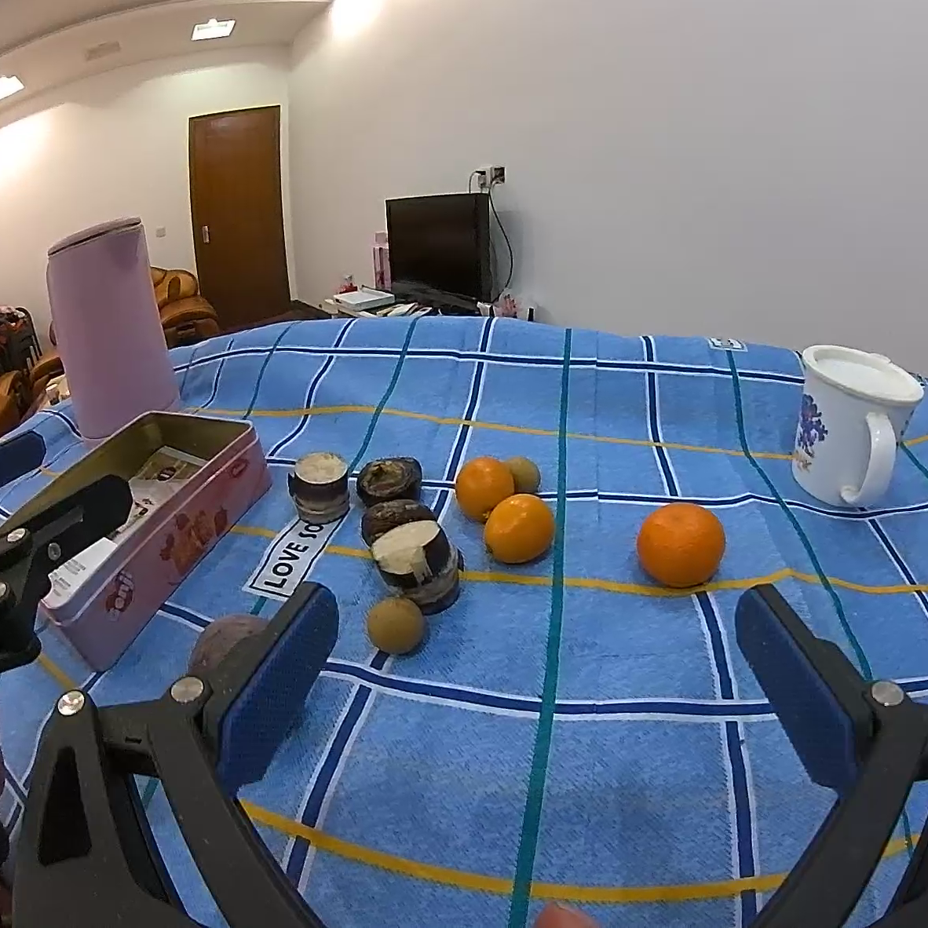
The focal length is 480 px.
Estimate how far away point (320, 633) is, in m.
0.096
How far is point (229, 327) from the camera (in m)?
3.660
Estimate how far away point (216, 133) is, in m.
2.802
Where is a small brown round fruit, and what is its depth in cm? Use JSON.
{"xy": [396, 624], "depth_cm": 19.8}
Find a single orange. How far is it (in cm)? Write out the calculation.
Location: (681, 544)
Edges: (681, 502), (681, 589)
Size in the image = 589 - 502 = 87 px
Real size ~ 4.6 cm
Distance from the camera = focal length * real size / size in the image = 480 * 4.6 / 87 = 25.4 cm
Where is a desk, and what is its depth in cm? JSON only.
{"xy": [608, 732], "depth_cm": 16.6}
